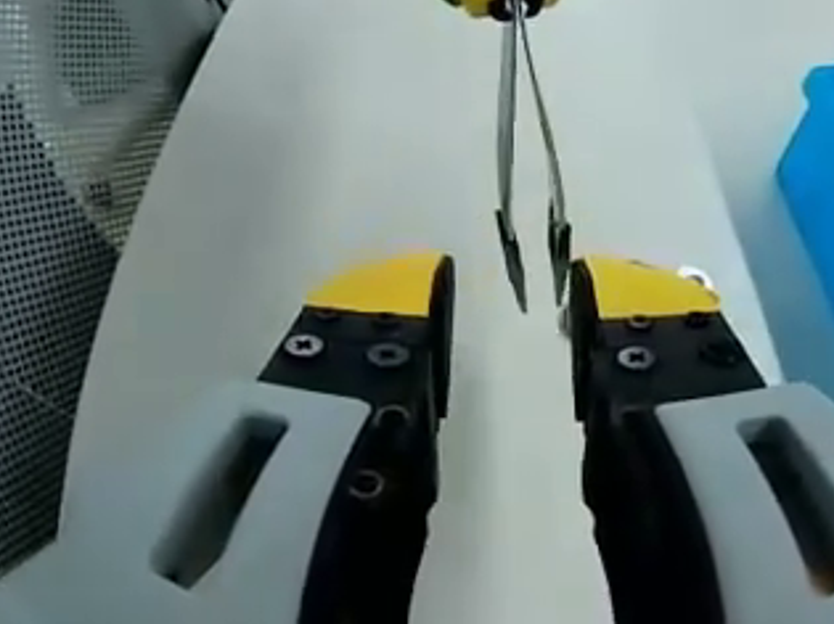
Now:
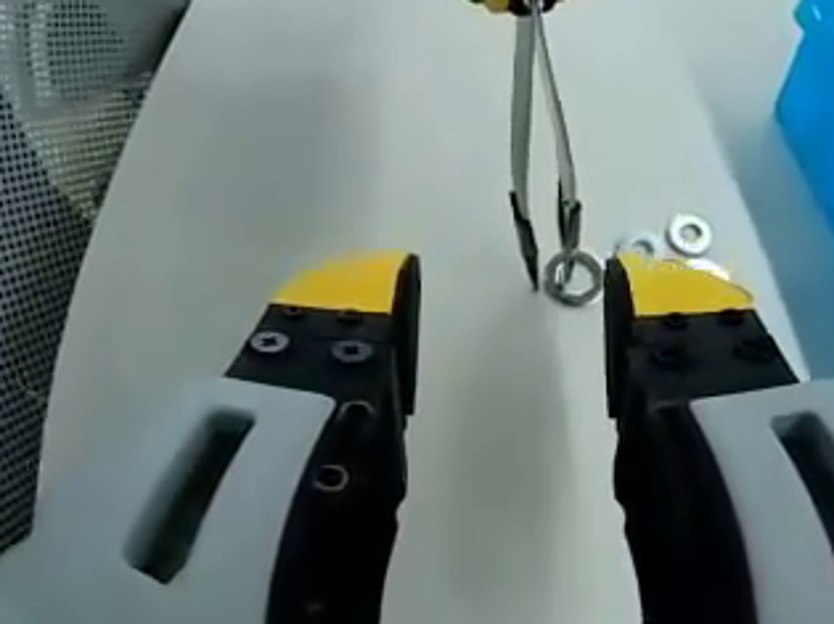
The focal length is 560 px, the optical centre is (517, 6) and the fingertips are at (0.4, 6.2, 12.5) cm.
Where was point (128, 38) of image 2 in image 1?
[150, 48]
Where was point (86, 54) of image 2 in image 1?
[106, 58]
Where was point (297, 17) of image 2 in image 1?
[323, 49]
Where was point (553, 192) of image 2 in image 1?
[543, 214]
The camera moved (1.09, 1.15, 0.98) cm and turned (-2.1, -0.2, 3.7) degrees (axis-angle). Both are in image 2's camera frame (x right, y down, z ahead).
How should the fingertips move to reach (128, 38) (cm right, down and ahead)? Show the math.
Same point in image 1: (150, 48)
Lens distortion: too large to triangulate
Depth by eye ≈ 22.3 cm
Right of the camera ≈ -18.8 cm
Down from the camera ≈ 1.5 cm
Offset = (right, down, depth) − fingertips = (-18.8, 1.5, 22.3) − (0.4, 6.2, 12.5) = (-19.2, -4.7, 9.8) cm
Is that point where the fingertips would close? no
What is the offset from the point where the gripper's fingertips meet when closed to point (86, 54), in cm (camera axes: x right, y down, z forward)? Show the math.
Same point in image 1: (106, 58)
Lens distortion: too large to triangulate
Depth by eye ≈ 19.9 cm
Right of the camera ≈ -19.6 cm
Down from the camera ≈ 2.2 cm
Offset = (right, down, depth) − fingertips = (-19.6, 2.2, 19.9) − (0.4, 6.2, 12.5) = (-20.0, -4.0, 7.4) cm
Is that point where the fingertips would close? no
